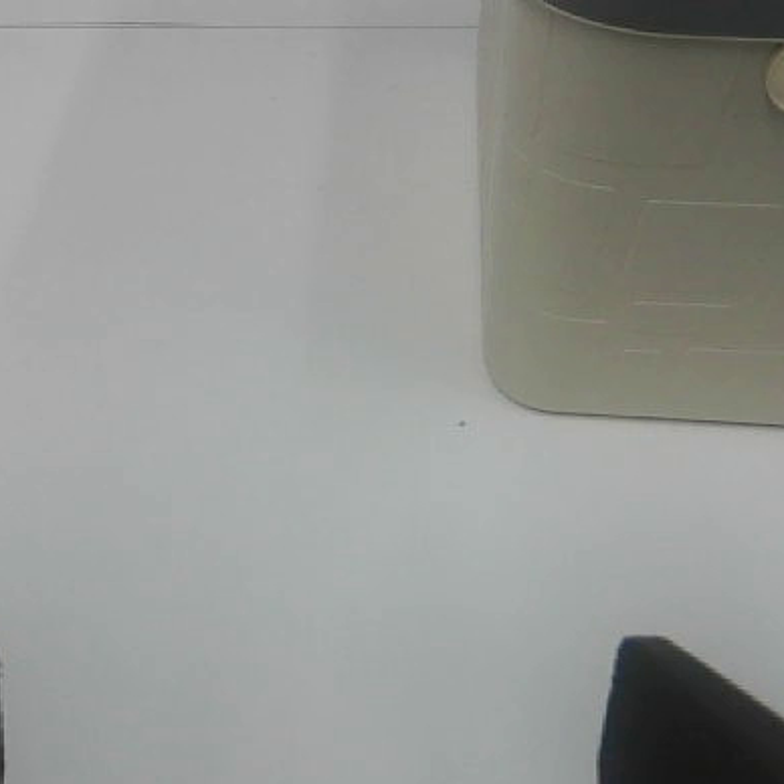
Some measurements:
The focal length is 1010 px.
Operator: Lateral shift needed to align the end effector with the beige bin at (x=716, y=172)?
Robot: Right by 145 mm.
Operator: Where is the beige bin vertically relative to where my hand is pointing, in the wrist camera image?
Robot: Up by 37 mm.
